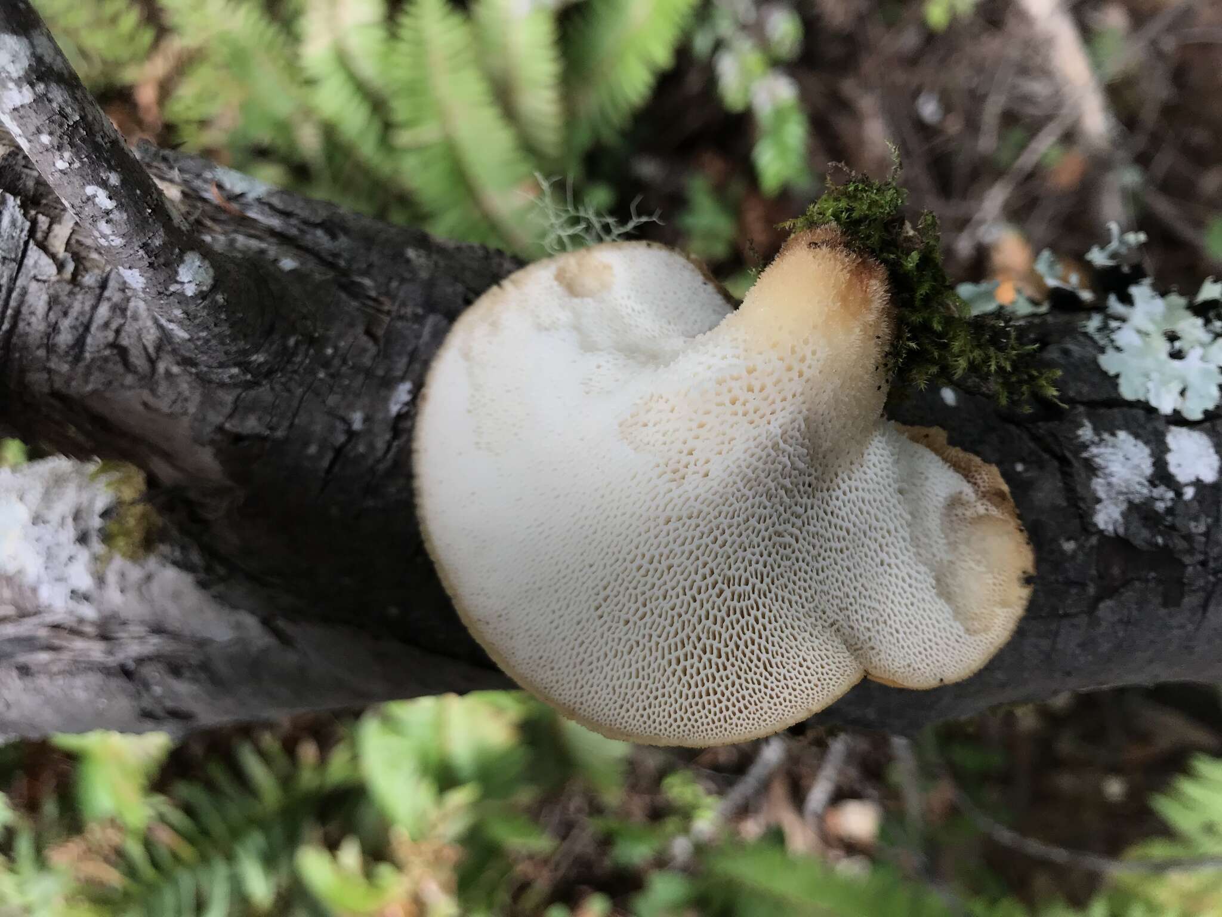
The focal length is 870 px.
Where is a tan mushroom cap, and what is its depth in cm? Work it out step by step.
Location: (703, 498)
Edges: (424, 400), (1025, 605)
Apparent span = sqrt((1025 - 424)^2 + (605 - 400)^2) = 635 px
Physical span ≈ 8.4 cm
Depth = focal length * physical span / apparent span = 870 * 8.4 / 635 = 11.5 cm
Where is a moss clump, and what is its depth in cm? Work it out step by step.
Location: (929, 298)
Edges: (833, 186), (1022, 403)
Apparent span = sqrt((1022 - 833)^2 + (403 - 186)^2) = 288 px
Physical span ≈ 3.5 cm
Depth = focal length * physical span / apparent span = 870 * 3.5 / 288 = 10.6 cm
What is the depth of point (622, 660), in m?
0.114
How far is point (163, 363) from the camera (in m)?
0.120
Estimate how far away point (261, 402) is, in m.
0.125
